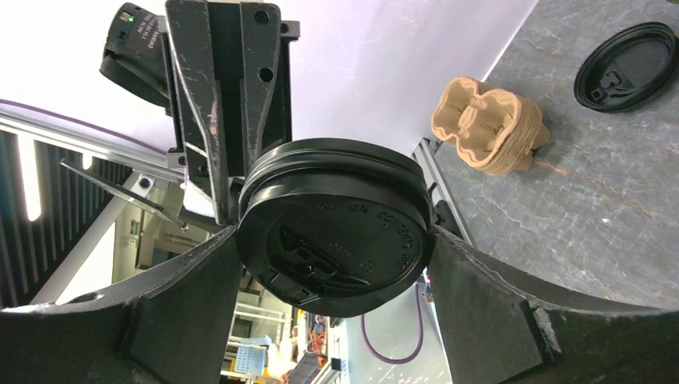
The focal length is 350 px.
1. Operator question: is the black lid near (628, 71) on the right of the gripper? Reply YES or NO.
YES
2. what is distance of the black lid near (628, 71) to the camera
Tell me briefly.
The camera is separated from the black lid near (628, 71) by 14.3 in.
